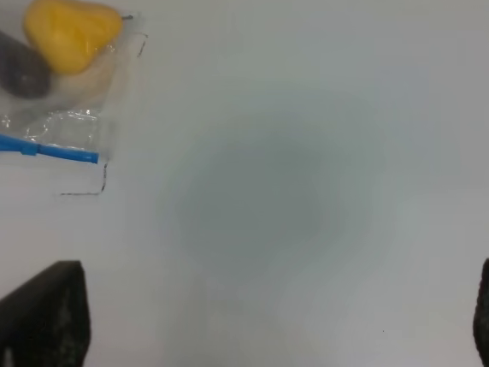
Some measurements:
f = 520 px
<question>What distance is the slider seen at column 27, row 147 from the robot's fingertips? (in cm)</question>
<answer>About 39.1 cm straight-line.</answer>
